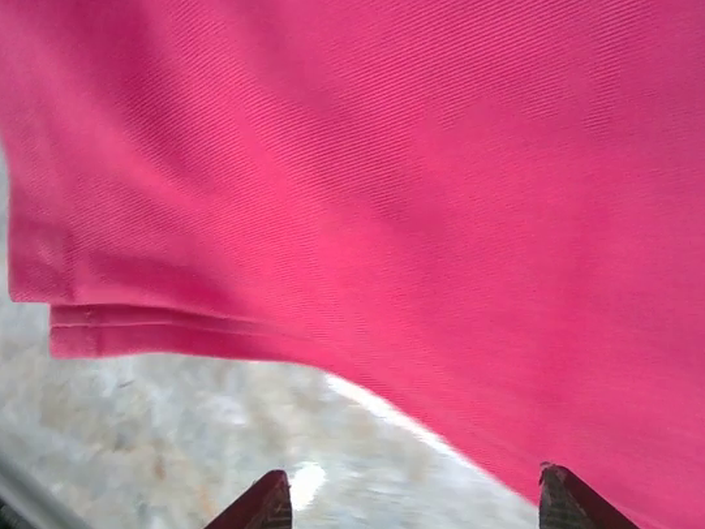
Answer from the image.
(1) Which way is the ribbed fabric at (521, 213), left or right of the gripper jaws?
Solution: right
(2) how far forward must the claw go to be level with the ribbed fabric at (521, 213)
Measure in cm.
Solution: 9.6 centimetres
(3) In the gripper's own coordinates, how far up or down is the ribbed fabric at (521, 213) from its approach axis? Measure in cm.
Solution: 2.8 centimetres up
